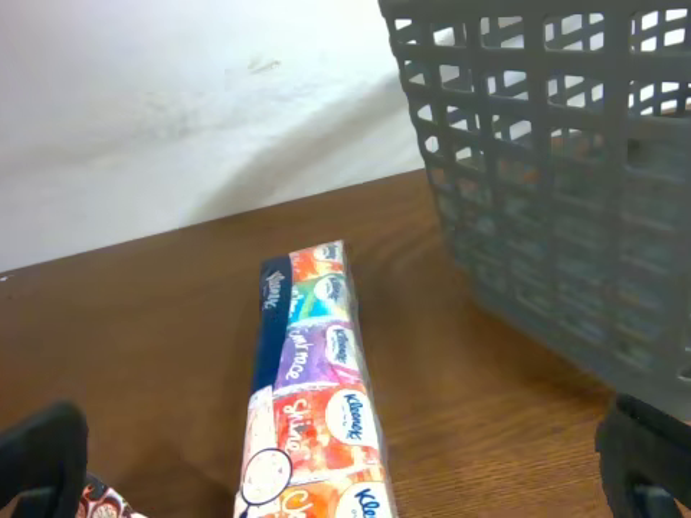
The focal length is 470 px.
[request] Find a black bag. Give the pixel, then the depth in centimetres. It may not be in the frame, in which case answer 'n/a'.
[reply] n/a
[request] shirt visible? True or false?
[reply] false
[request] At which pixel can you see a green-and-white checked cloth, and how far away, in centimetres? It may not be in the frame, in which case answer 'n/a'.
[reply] n/a
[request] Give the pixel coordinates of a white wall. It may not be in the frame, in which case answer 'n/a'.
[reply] (120,115)
